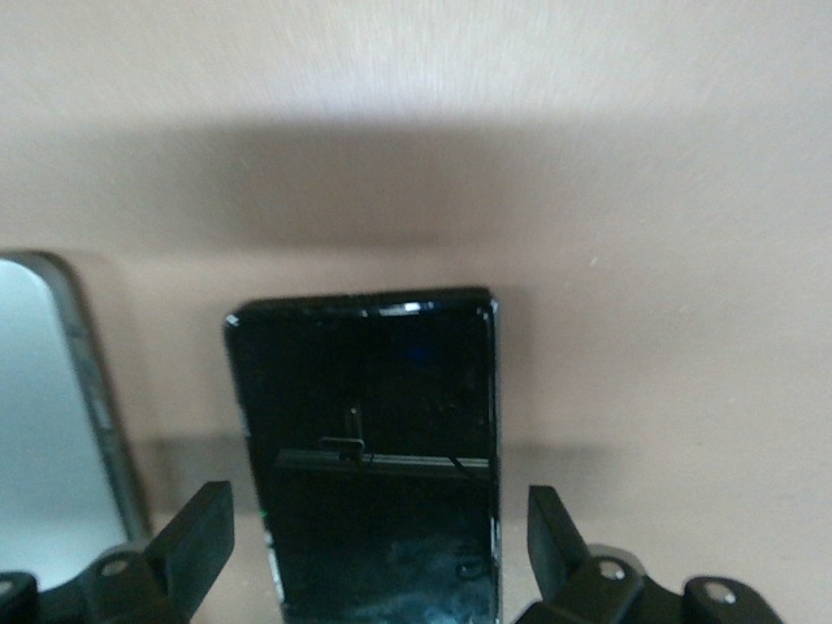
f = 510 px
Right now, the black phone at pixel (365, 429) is 4.0 cm from the gripper tips.
